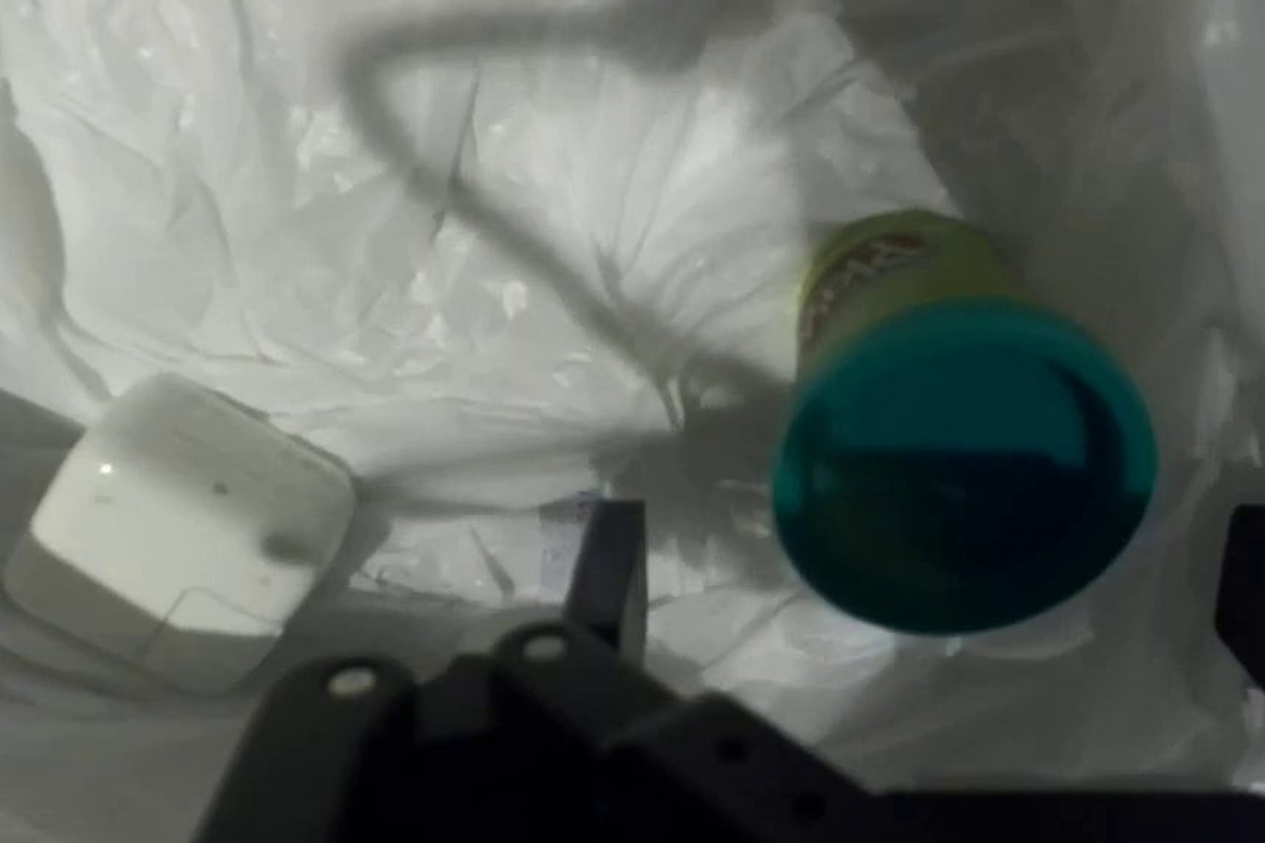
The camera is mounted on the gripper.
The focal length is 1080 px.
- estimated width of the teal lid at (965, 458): 5cm
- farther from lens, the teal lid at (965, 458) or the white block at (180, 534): the white block
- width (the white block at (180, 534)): 5cm
